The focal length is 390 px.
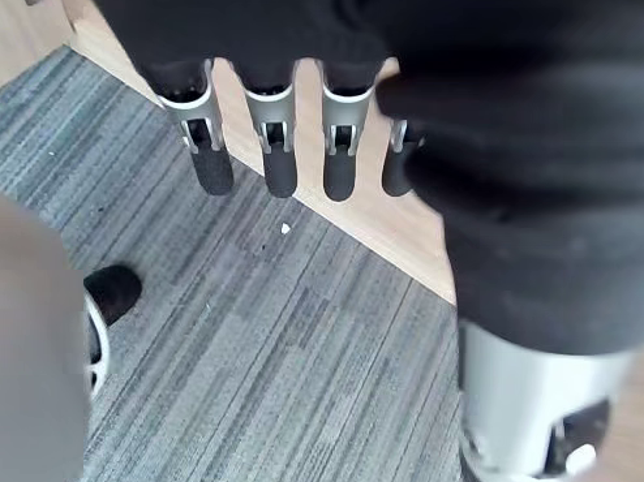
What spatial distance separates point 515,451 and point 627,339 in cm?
2.7

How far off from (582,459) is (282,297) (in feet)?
1.888

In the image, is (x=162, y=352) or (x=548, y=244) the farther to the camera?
(x=162, y=352)

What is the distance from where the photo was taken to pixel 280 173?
0.175 metres

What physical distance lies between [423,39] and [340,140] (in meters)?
0.111

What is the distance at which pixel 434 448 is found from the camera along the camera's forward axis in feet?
2.170

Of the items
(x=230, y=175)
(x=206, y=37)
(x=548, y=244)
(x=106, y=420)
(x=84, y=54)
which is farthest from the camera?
(x=84, y=54)

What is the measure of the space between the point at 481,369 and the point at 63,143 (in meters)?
0.651

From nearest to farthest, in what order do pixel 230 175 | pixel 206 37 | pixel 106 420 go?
pixel 206 37, pixel 230 175, pixel 106 420

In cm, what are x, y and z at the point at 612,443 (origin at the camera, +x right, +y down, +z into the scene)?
(36.3, 25.4, 48.2)

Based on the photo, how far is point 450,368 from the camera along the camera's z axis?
2.299ft

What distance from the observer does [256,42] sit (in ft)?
0.213

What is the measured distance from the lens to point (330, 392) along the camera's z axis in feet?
2.037

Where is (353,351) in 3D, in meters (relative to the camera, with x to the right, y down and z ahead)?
(0.054, 0.183, 0.647)

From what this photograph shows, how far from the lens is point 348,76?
0.376 ft

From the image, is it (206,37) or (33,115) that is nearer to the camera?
(206,37)

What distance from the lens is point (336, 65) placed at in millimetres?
110

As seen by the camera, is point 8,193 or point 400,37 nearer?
point 400,37

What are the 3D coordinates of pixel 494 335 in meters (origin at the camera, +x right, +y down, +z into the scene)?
(0.025, 0.013, 0.056)

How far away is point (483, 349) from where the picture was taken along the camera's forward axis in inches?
2.33

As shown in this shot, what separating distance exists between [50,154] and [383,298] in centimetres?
54.4

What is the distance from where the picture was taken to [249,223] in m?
0.629

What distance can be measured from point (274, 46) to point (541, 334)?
0.058 meters
